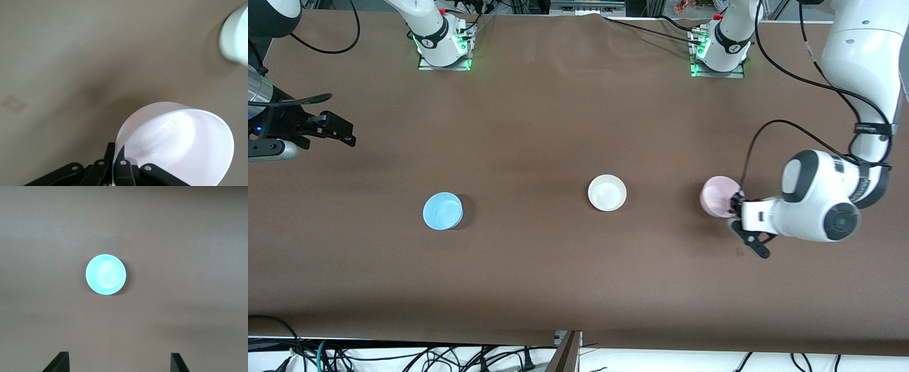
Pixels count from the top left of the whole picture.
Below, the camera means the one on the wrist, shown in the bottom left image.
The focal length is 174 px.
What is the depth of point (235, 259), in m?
0.546
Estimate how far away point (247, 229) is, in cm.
53.0
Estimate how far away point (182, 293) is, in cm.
56.6
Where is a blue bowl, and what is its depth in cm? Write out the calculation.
Position in the image: (105, 274)
Endpoints: (85, 274), (126, 274)
Apparent size = 126 - 85 = 41 px
Real size ~ 12.3 cm
Distance = focal length * real size / apparent size = 174 * 12.3 / 41 = 52.2 cm
